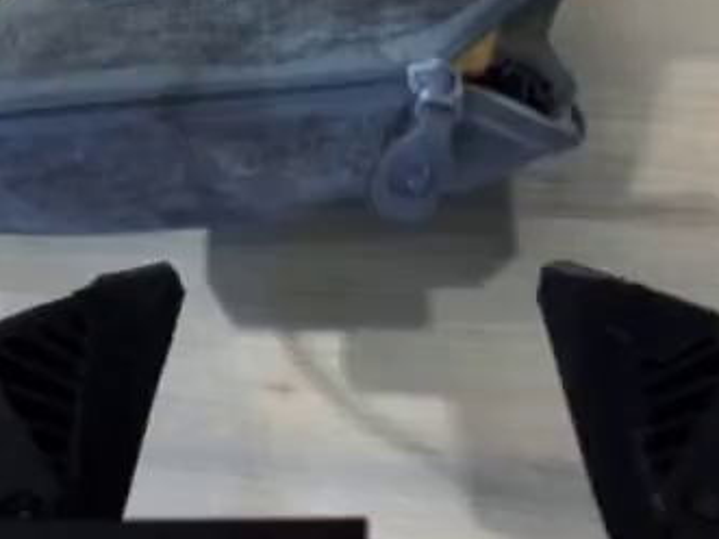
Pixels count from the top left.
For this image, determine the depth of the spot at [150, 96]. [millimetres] 195 millimetres
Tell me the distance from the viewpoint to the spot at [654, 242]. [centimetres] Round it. 28 centimetres
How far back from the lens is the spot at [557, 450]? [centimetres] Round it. 30 centimetres
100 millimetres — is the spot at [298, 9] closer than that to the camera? No
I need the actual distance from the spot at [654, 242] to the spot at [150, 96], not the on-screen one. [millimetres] 178 millimetres
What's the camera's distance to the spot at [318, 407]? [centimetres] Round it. 31 centimetres
